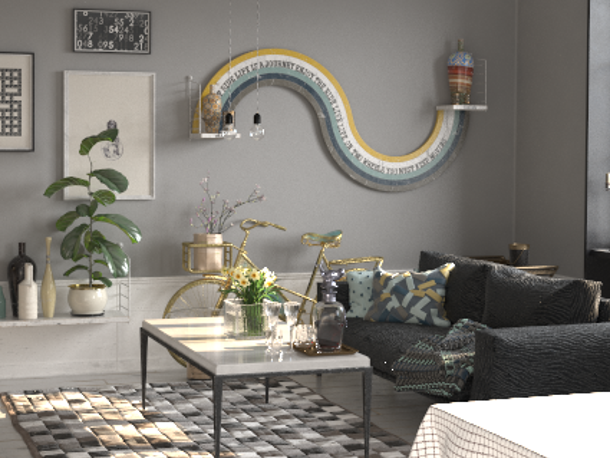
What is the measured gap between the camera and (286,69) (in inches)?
326

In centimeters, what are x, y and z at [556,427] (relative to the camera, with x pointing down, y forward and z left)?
(48, 310, -61)

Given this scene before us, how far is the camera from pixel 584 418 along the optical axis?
320cm

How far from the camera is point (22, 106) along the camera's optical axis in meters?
7.72

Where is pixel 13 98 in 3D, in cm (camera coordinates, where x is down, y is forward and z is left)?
(-80, 770, 178)

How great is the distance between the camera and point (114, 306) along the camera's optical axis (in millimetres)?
8028

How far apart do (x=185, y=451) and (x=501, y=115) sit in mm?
3958

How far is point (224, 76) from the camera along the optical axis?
814cm

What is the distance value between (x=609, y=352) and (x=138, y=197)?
3.25 metres

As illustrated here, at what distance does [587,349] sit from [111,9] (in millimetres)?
3697

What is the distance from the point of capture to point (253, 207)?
27.2 ft

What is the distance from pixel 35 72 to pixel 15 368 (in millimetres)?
1825

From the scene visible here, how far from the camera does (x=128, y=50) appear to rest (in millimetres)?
7923

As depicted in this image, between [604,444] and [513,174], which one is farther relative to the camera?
[513,174]

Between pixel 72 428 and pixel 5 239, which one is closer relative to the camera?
pixel 72 428

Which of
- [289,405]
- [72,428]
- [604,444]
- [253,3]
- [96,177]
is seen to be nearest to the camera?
[604,444]

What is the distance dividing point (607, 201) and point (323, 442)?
291 cm

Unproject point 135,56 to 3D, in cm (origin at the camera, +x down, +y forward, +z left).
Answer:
(-109, 796, 107)

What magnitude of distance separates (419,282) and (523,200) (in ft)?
5.67

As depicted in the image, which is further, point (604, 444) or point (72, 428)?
point (72, 428)

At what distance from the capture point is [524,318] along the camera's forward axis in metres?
6.54

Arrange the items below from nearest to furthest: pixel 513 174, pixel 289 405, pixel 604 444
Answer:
pixel 604 444, pixel 289 405, pixel 513 174

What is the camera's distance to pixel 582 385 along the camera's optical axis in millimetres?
6037
